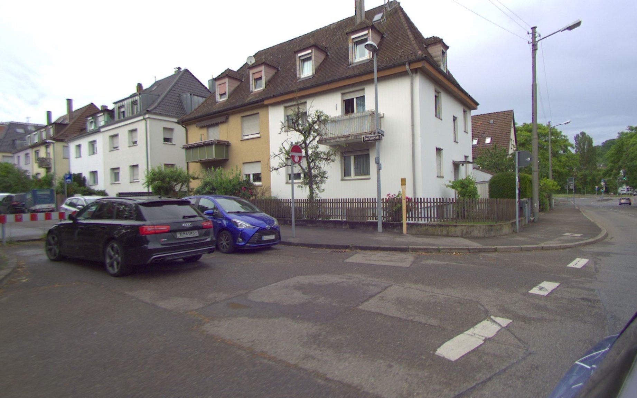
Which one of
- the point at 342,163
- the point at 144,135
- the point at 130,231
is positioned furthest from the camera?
the point at 144,135

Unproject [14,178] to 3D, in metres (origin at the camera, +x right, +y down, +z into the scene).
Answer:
(-37.25, -2.48, 41.21)

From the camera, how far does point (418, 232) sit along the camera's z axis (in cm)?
1119

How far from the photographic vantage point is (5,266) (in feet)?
21.5

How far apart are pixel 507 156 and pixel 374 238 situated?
1396 inches

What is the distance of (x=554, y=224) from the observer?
53.2ft

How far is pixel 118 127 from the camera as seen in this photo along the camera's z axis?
101 feet

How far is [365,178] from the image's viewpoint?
653 inches

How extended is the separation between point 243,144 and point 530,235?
1610 centimetres

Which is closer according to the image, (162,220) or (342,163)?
(162,220)

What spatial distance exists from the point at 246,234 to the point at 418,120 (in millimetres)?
9742

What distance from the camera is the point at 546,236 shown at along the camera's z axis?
446 inches

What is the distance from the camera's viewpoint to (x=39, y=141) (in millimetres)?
46726

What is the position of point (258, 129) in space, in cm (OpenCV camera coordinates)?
(-368, -414, 2087)

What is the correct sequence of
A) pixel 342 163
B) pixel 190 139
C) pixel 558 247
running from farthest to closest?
1. pixel 190 139
2. pixel 342 163
3. pixel 558 247

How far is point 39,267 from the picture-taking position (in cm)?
717

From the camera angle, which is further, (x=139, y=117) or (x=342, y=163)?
(x=139, y=117)

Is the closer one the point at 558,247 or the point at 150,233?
the point at 150,233

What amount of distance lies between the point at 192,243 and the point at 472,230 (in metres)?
8.51

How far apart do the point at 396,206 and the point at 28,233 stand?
581 inches

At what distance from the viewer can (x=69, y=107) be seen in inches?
1817

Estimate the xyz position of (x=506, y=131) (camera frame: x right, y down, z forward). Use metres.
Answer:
(22.37, -7.72, 41.17)

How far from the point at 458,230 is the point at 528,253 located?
90.5 inches
